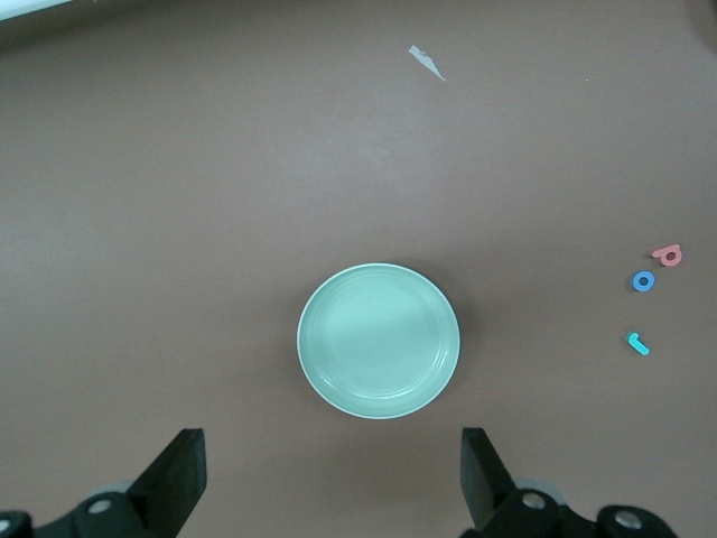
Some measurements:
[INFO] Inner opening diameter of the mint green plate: 18.6 centimetres
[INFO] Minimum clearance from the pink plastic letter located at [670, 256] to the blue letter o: 1.5 centimetres
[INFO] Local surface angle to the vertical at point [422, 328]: 86 degrees
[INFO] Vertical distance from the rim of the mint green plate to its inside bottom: 2.0 centimetres
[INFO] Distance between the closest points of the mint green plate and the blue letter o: 21.8 centimetres
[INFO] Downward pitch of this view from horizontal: 81 degrees
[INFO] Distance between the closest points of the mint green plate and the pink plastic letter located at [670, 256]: 24.3 centimetres
